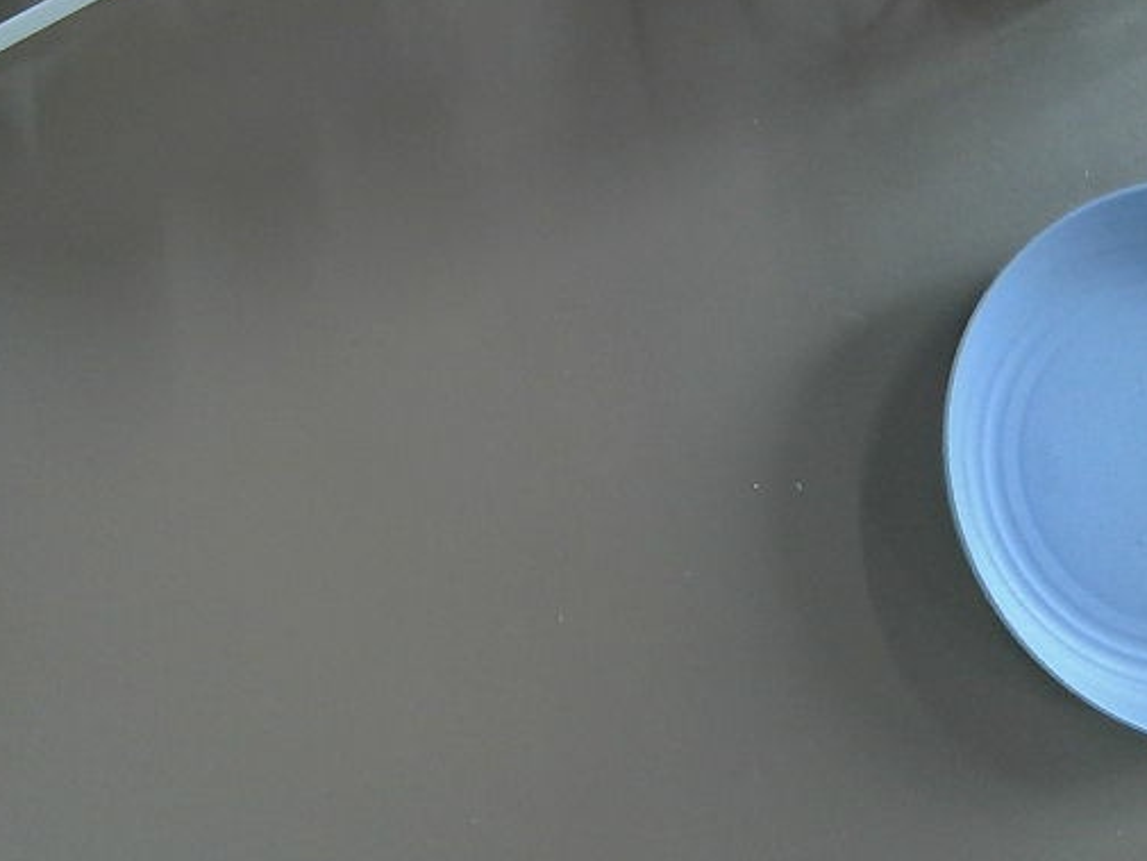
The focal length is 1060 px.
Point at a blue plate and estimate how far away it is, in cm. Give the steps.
Position in the image: (1059, 410)
Endpoints: (1058, 223), (1058, 678)
Apparent size = 678 - 223 = 455 px
True size ≈ 17.9 cm
Depth = focal length · true size / apparent size = 1060 · 17.9 / 455 = 41.7 cm
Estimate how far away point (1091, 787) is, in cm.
42.1
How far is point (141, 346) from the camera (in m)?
0.427
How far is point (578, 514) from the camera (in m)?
0.425
